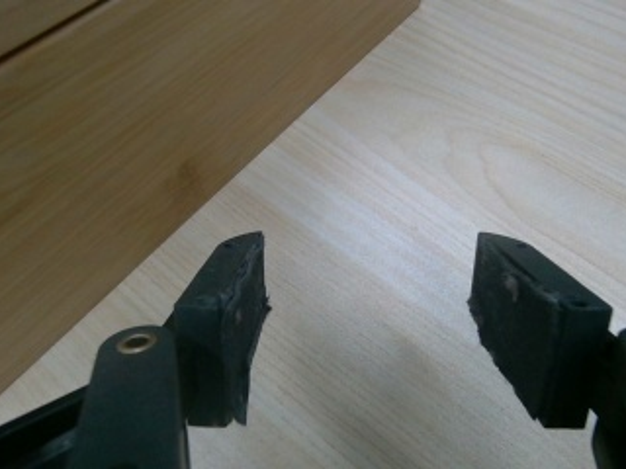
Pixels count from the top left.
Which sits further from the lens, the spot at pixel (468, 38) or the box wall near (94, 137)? spot at pixel (468, 38)
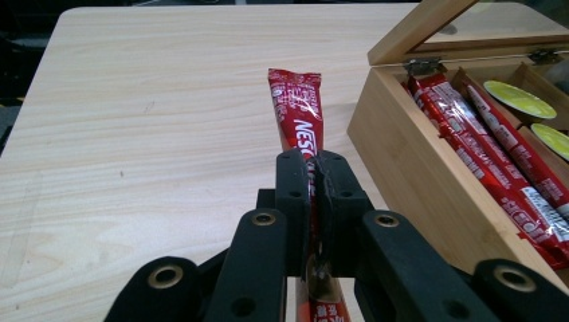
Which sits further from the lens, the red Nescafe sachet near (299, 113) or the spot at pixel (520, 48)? spot at pixel (520, 48)
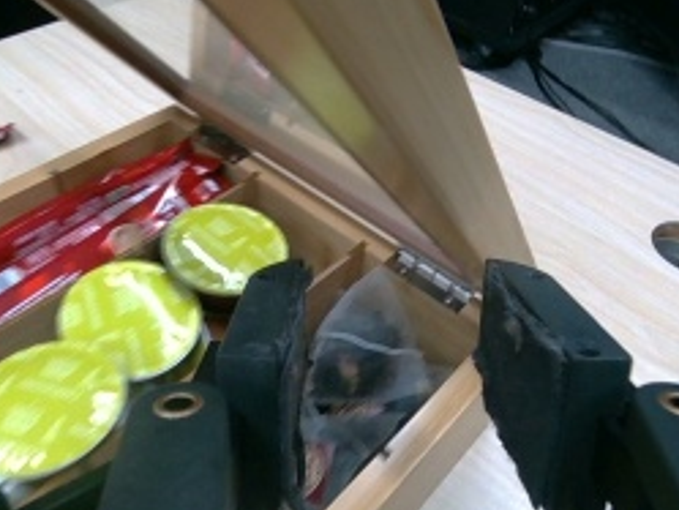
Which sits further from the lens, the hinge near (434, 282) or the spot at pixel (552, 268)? spot at pixel (552, 268)
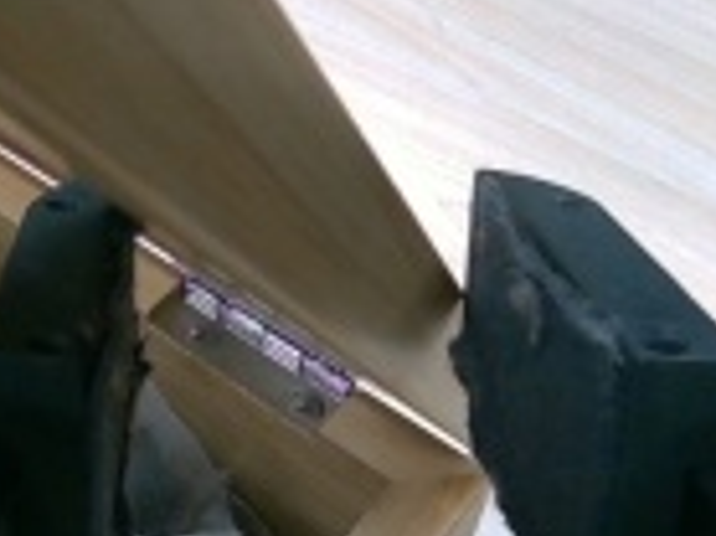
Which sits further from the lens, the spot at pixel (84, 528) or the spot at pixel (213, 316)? spot at pixel (213, 316)
